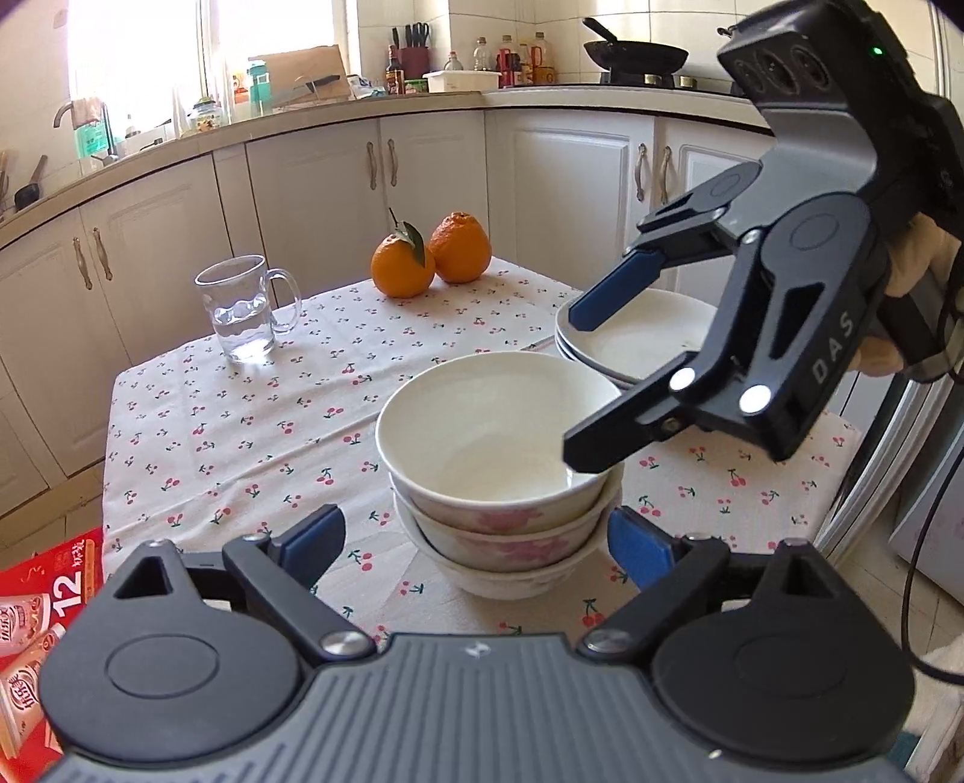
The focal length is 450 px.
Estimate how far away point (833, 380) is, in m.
0.072
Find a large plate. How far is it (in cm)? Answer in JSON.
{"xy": [661, 324], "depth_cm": 41.4}
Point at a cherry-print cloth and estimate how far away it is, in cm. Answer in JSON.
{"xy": [219, 450], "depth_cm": 31.9}
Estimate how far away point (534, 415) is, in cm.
22.9
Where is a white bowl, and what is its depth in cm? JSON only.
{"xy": [470, 436], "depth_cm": 22.4}
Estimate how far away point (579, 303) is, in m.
0.206
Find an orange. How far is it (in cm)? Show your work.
Position in the image: (460, 246)
Endpoints: (448, 215), (472, 281)
Apparent span = √((472 - 448)² + (281 - 215)²) = 70 px
Actual span ≈ 9.0 cm
Distance from the camera = focal length × actual span / apparent span = 450 × 9.0 / 70 = 57.9 cm
